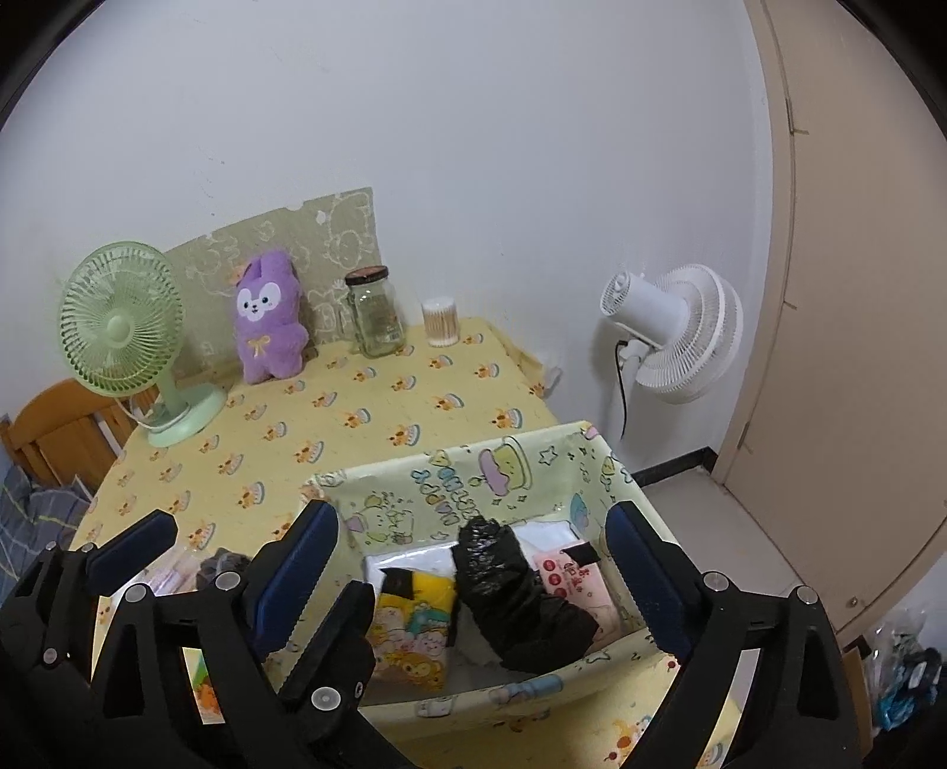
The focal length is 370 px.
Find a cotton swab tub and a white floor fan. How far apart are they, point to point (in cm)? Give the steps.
Cotton swab tub: at (441, 323), depth ≈ 57.6 cm
White floor fan: at (681, 332), depth ≈ 58.3 cm
Offset in the image plane ≈ 43.4 cm
Depth offset = 58.3 − 57.6 = 0.7 cm
Distance = √(offset in the image plane² + depth offset²) = √(43.4² + 0.7²) = 43.4 cm
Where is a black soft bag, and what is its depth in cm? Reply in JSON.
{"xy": [515, 598], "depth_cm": 17.9}
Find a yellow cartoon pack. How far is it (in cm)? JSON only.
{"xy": [415, 616], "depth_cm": 18.0}
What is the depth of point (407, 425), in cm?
42.2
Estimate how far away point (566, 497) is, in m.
0.264
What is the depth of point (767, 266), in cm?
74.2
